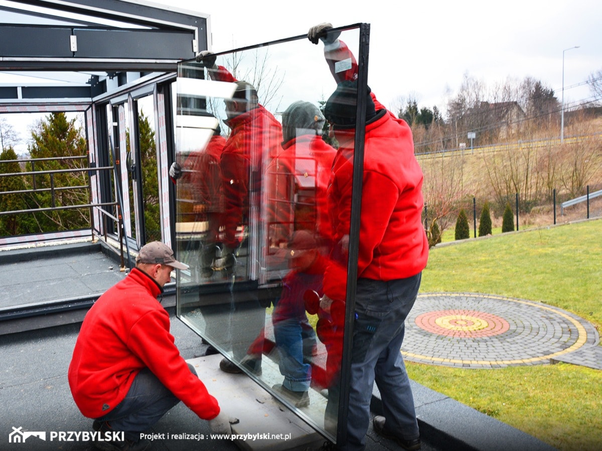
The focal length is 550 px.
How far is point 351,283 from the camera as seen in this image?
228 cm

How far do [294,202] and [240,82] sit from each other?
98 cm

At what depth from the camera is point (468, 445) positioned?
8.64ft

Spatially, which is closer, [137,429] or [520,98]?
[137,429]

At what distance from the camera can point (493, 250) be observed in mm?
15023

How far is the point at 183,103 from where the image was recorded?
158 inches

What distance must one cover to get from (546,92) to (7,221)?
1934 cm

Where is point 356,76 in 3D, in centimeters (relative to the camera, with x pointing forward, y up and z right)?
(217, 59, 22)

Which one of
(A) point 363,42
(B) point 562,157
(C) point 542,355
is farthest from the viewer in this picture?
(B) point 562,157

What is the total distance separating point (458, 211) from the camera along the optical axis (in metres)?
17.6

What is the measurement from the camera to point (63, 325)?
468 cm

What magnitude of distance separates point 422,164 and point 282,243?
1532 centimetres

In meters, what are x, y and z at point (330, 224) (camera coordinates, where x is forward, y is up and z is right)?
(2.46, 0.00, 0.13)

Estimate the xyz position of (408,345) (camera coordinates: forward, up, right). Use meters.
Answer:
(7.18, -1.55, 1.40)

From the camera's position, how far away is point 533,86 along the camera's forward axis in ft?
72.3

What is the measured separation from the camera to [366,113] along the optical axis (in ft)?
7.60

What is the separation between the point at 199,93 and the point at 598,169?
1826cm

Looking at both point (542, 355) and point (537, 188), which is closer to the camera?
point (542, 355)

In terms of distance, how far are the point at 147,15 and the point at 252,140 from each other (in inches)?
81.2

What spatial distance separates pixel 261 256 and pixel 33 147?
30.7 ft

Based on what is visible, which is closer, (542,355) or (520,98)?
(542,355)

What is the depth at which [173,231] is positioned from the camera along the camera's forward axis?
228 inches

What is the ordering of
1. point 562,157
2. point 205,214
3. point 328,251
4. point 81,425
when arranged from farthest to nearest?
point 562,157, point 205,214, point 81,425, point 328,251
